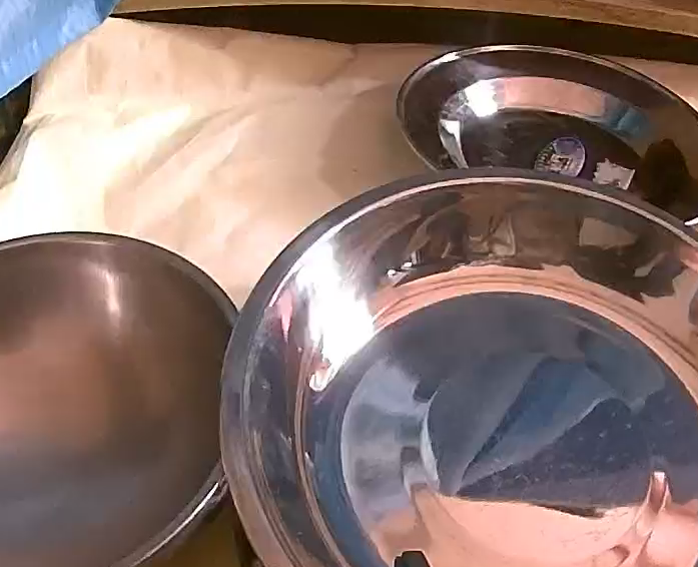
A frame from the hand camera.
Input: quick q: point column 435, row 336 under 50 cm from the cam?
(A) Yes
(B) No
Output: A
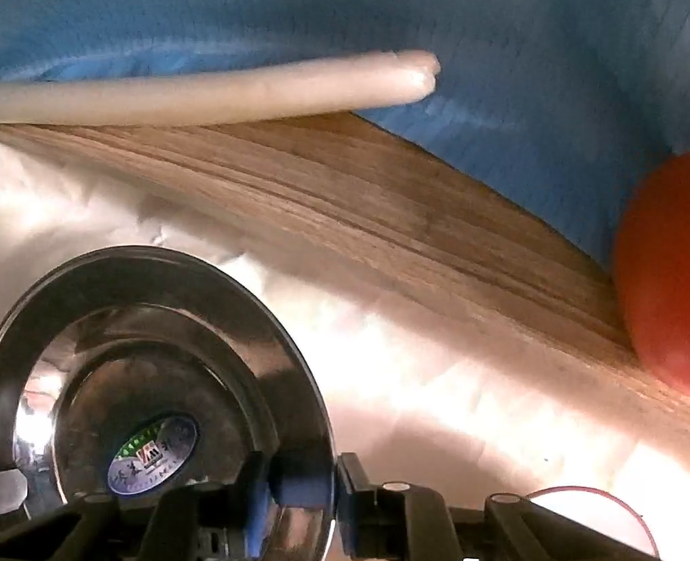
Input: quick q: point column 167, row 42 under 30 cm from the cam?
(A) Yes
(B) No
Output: A
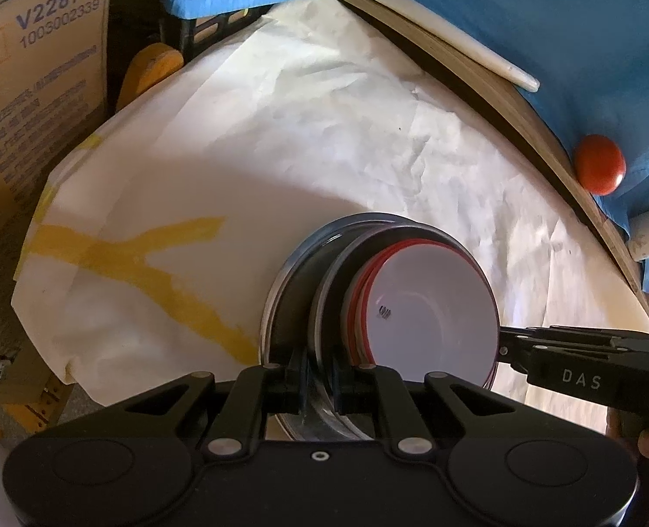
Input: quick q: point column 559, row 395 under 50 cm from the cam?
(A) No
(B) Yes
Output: B
